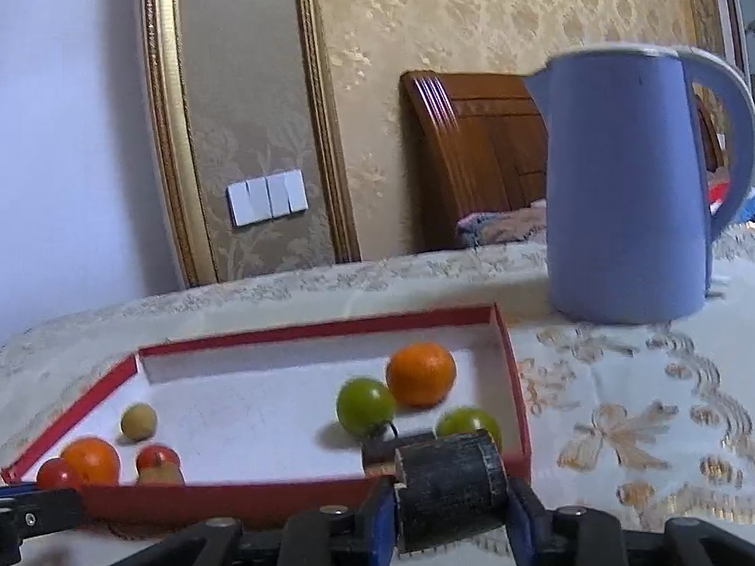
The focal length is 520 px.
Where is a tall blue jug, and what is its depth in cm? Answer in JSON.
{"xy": [633, 232], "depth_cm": 38.7}
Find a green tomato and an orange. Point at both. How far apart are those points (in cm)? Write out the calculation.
Green tomato: at (367, 408), depth ≈ 28.6 cm
Orange: at (421, 370), depth ≈ 31.1 cm
Offset across the image ≈ 3.5 cm
Depth offset = 31.1 - 28.6 = 2.5 cm
Straight-line distance = √(offset across the image² + depth offset²) = √(3.5² + 2.5²) = 4.3 cm
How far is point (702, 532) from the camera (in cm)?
8.1
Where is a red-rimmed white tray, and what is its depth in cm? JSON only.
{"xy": [243, 405], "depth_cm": 35.6}
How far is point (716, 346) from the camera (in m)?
0.352
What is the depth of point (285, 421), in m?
0.326
